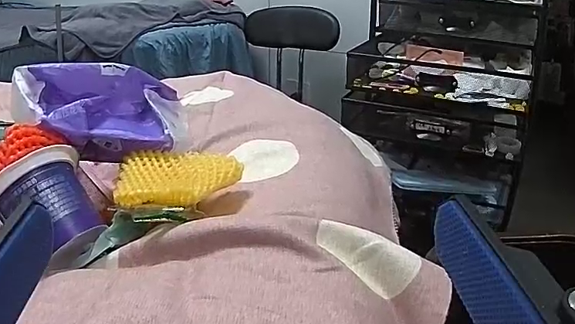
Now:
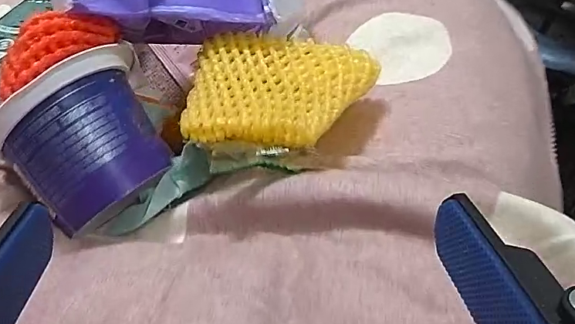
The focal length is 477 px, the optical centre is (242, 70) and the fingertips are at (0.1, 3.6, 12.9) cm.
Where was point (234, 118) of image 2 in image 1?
[147, 189]
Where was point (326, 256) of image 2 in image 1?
[211, 265]
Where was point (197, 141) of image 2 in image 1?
[124, 207]
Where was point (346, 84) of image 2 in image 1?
[219, 174]
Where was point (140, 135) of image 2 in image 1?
[86, 203]
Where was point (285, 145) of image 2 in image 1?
[181, 205]
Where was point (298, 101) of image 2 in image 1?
[187, 178]
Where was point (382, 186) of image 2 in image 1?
[243, 220]
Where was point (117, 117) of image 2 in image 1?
[72, 189]
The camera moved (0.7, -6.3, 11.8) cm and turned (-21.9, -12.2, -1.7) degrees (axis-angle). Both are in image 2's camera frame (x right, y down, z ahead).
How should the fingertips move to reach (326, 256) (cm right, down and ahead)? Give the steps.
Same point in image 1: (211, 265)
Lens distortion: noticeable, but triangulation still works here
Corrected for the turn = (211, 265) rotated by (21.9, 12.2, 1.7) degrees = (310, 73)
Shift in y = 73 − 256 = -183 px
Pixels from centre = 73 − 70 = 3 px
Depth = (focal length × move down − pixels from centre × move ahead) / shift = (477 × (-6.3) − 3 × 11.8) / (-183) = (-3005.1 − 35.4) / (-183) = -3040.5 / (-183) = 16.6 cm
Right of the camera ≈ 3.1 cm
Down from the camera ≈ 7.0 cm
Offset = (right, down, depth) − fingertips = (3.1, 7.0, 16.6) − (0.1, 3.6, 12.9) = (3.0, 3.4, 3.7) cm
Between the fingers? no
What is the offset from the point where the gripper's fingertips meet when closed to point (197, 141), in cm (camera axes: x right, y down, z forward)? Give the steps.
Same point in image 1: (124, 207)
Lens distortion: too large to triangulate
Estimated depth ≈ 20.7 cm
Right of the camera = (x − centre x) × depth / focal length = (197 − 242) × 20.7 / 477 = -2.0 cm
Down from the camera = (y − centre y) × depth / focal length = (141 − 70) × 20.7 / 477 = 3.1 cm
Offset = (right, down, depth) − fingertips = (-2.0, 3.1, 20.7) − (0.1, 3.6, 12.9) = (-2.1, -0.5, 7.8) cm
Between the fingers? no
